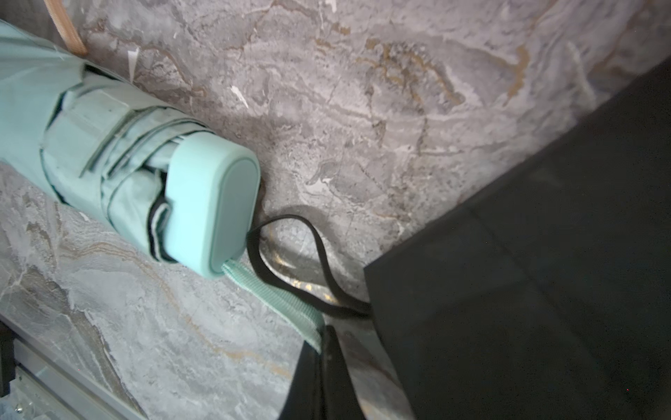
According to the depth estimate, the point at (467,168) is 3 inches from the camera.
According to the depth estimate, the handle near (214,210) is 4 inches from the camera.
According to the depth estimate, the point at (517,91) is 3 inches from the camera.
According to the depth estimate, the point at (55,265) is 8 inches from the camera.
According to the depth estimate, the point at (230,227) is 4 inches from the camera.
